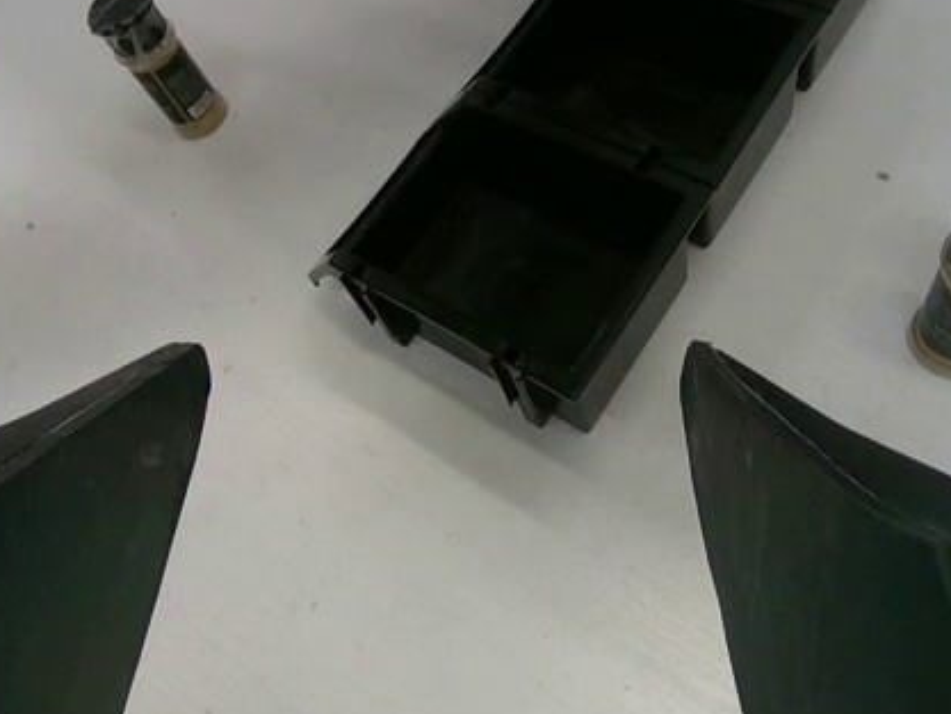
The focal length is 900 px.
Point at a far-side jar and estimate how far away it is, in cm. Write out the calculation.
Location: (158, 55)
Opposite edges: (134, 78), (181, 46)
Apparent size = √((181 − 134)² + (78 − 46)²) = 57 px
Real size ≈ 3.5 cm
Distance from the camera = focal length × real size ÷ apparent size = 900 × 3.5 ÷ 57 = 55.3 cm
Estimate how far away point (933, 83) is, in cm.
50.4
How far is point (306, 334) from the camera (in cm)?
50.5
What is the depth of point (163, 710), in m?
0.414
